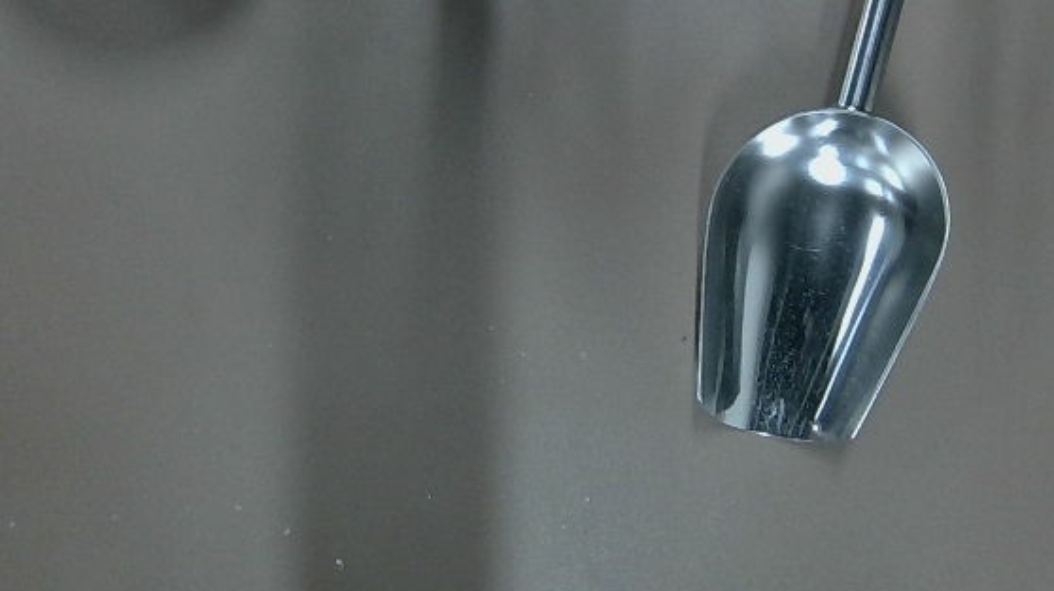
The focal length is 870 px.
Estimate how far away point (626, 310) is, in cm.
39.4
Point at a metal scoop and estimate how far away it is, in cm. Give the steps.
Position in the image: (828, 210)
Endpoints: (772, 127), (946, 213)
Apparent size = √((946 − 772)² + (213 − 127)²) = 194 px
Actual size ≈ 8.0 cm
Depth = focal length × actual size ÷ apparent size = 870 × 8.0 ÷ 194 = 35.9 cm
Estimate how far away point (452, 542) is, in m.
0.390
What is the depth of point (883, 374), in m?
0.374
